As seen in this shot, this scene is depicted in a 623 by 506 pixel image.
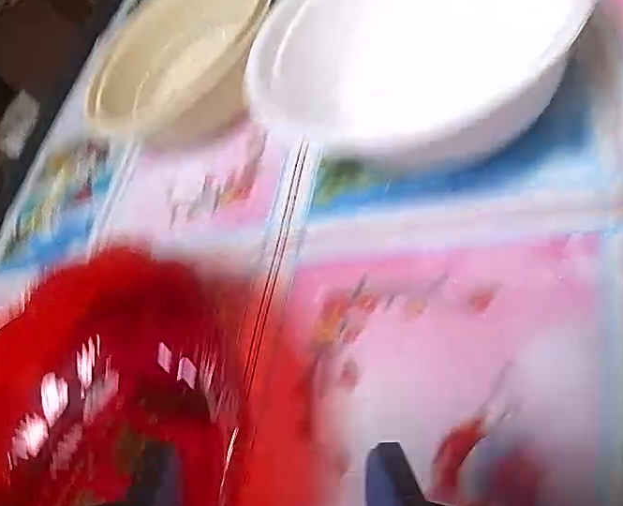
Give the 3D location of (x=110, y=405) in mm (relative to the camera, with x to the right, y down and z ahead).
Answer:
(-92, 69, 248)

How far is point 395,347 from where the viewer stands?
0.200 meters

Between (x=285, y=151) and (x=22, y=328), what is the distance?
159 millimetres

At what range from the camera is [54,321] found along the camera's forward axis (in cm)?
25.7

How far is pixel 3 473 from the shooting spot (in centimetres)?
24.3

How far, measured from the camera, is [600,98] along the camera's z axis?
20.8 cm

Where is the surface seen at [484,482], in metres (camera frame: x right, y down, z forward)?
(0.053, 0.068, 0.159)

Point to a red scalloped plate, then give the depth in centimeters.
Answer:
[62, 422], 25.2 centimeters

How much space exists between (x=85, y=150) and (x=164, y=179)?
5.10 inches

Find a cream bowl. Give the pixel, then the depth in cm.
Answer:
(184, 56), 38.8 cm

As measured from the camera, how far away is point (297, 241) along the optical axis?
25.2 cm

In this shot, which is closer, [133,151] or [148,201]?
[148,201]

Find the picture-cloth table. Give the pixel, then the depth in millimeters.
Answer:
(531,318), 179 millimeters

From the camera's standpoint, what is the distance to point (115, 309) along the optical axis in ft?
0.830

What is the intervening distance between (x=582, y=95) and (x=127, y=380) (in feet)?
0.764

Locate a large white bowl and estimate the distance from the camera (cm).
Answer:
[427, 36], 25.4 cm

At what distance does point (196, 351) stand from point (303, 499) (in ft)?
0.255

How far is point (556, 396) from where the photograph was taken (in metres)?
0.161

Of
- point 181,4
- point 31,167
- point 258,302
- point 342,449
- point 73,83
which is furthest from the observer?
point 73,83

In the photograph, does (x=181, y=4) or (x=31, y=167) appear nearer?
(x=181, y=4)

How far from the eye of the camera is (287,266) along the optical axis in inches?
9.70
